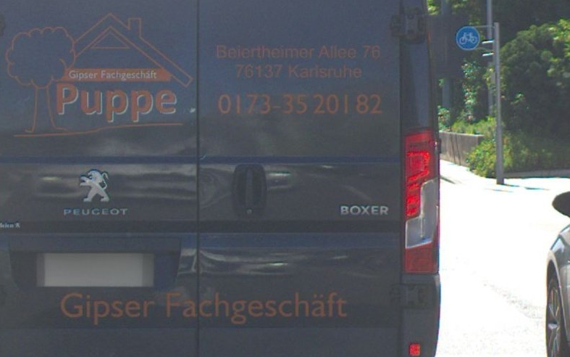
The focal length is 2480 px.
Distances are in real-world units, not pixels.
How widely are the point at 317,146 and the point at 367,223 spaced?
0.37 metres

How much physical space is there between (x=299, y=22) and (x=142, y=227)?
3.45 ft

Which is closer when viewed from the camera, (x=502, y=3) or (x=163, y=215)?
(x=163, y=215)

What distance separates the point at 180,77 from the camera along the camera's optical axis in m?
10.2

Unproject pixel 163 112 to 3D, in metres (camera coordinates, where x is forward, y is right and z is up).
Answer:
(10.18, -0.50, 0.27)

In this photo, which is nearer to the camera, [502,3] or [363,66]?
[363,66]

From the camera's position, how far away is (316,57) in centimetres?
1023

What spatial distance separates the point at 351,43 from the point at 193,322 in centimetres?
131

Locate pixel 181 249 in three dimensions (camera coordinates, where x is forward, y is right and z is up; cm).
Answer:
(1019, -43, -29)

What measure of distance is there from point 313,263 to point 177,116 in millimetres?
823

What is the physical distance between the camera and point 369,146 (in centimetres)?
1022

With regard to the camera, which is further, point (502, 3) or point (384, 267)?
point (502, 3)

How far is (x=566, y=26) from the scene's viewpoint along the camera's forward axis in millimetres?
59849

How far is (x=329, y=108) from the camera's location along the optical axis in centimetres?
1017

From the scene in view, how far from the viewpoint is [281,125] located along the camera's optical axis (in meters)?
10.2

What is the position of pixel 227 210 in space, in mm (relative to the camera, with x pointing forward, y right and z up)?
(10173, -239, -129)

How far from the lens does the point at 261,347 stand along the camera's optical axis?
10254 millimetres

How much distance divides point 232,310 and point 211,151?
2.16 feet

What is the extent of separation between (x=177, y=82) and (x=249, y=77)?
0.98ft

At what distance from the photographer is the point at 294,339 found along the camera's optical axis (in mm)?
10250

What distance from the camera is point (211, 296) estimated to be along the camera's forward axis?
33.5 feet
